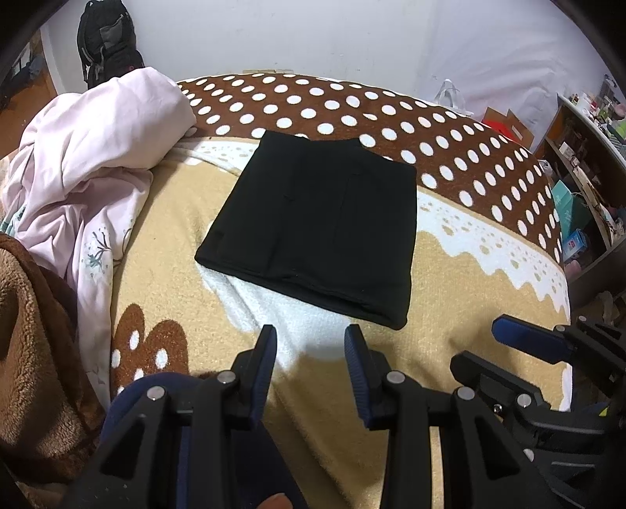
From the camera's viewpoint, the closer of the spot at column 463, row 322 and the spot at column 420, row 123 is the spot at column 463, row 322.
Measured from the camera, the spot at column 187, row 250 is 0.244 m away.
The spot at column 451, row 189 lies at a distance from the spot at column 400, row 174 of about 0.094 m.
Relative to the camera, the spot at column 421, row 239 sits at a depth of 0.253 m.
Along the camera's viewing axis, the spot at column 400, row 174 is 0.261 m out.
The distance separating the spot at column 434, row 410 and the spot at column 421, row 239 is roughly 0.226 m.
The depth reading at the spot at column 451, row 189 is 0.284 m.
